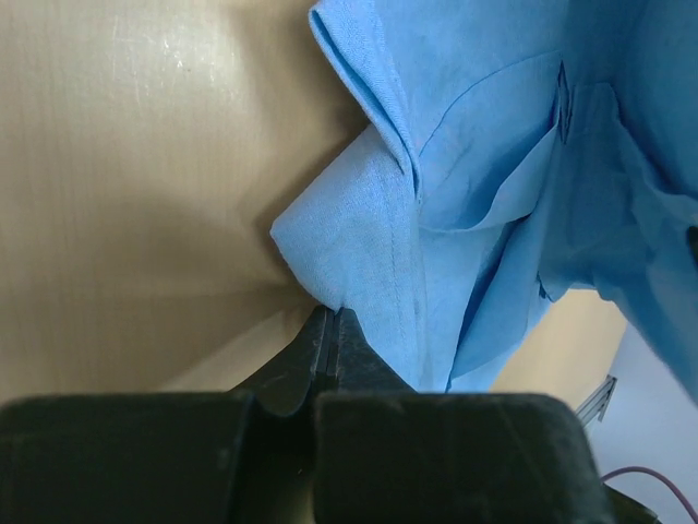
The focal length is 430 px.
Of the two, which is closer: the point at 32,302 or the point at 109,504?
the point at 109,504

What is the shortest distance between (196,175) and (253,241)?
28 mm

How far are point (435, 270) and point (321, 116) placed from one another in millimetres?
86

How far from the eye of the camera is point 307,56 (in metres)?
0.126

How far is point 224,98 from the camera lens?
4.44 inches

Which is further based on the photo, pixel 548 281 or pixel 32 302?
pixel 548 281

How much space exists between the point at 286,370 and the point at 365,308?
69mm

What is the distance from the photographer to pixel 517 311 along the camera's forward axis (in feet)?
0.742

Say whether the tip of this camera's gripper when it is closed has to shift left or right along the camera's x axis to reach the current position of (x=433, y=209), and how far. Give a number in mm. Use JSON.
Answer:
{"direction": "right", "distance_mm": 39}

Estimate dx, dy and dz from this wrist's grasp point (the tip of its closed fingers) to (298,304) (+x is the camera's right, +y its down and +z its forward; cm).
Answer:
(-1.4, -0.3, 0.6)

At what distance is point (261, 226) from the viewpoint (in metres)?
0.133

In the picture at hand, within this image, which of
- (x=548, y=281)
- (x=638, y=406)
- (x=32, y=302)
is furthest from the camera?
(x=638, y=406)

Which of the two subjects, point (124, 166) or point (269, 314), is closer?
point (124, 166)

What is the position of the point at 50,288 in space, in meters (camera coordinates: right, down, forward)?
(-0.070, 0.005, 0.099)

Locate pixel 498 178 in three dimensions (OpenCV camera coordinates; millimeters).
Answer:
(68, -42, 198)

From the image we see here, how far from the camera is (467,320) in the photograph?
0.221m

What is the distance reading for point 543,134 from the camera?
0.696 ft

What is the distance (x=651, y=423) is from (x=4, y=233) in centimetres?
89.0

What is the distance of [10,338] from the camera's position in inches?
3.79

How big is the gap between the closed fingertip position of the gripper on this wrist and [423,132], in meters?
0.076

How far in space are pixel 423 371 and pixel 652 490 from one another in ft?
2.566

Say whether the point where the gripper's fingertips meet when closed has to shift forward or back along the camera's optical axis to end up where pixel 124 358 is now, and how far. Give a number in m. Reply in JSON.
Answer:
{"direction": "back", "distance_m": 0.033}

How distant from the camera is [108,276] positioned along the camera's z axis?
4.20 inches

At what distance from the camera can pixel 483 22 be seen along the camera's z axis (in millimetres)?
161

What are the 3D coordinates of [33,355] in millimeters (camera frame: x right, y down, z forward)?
(-76, 21, 101)

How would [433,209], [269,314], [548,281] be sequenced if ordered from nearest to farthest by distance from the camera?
[269,314] → [433,209] → [548,281]

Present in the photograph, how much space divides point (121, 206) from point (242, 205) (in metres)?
0.033
